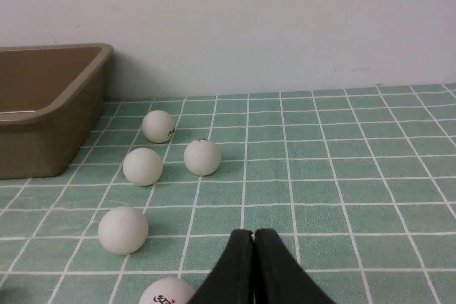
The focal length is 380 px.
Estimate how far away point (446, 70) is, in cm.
56.7
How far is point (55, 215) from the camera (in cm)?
38.0
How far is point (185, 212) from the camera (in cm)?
37.2
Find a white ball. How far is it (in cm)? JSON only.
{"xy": [123, 227], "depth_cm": 31.5}
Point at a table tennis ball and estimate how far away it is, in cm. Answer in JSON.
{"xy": [202, 151], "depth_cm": 40.4}
